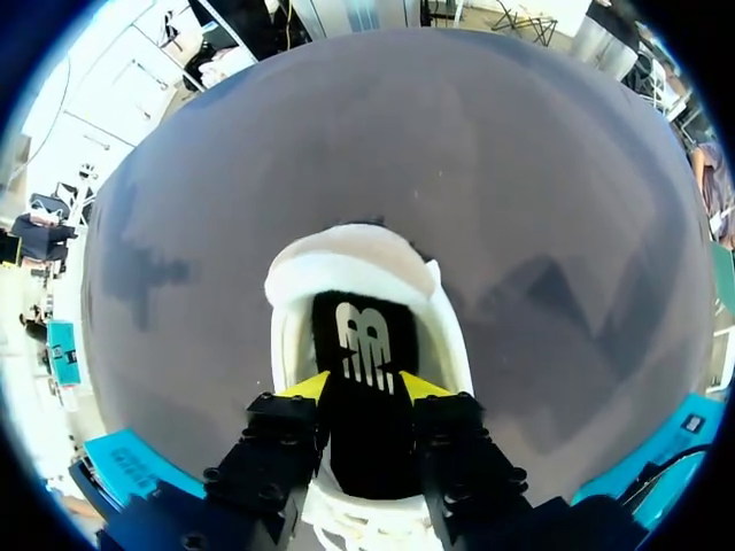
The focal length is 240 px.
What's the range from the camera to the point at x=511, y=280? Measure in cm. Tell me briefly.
In this image, the depth of the point at x=511, y=280 is roughly 16.0 cm.
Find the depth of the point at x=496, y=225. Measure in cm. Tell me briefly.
The point at x=496, y=225 sits 16.6 cm from the camera.
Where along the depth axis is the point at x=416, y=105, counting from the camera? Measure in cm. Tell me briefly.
The point at x=416, y=105 appears at a camera distance of 18.7 cm.
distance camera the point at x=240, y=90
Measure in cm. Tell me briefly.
In this image, the depth of the point at x=240, y=90 is roughly 23.7 cm.
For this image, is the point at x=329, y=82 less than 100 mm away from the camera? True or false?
False.
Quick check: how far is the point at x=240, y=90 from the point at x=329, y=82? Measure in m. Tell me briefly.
The 3D distance between the point at x=240, y=90 and the point at x=329, y=82 comes to 0.153 m.
